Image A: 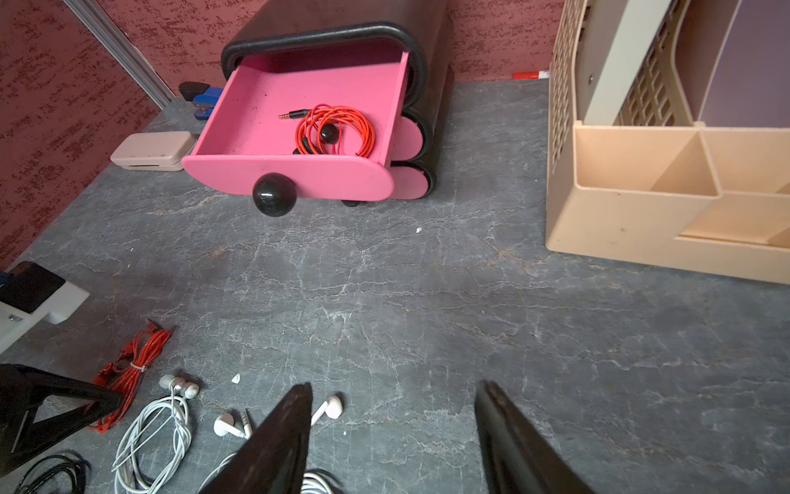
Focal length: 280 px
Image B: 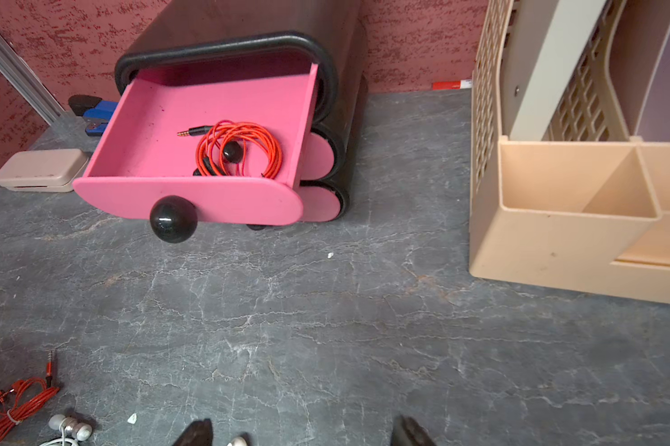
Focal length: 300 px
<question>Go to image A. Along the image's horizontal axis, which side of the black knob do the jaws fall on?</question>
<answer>right</answer>
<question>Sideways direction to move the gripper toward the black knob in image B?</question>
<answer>left</answer>
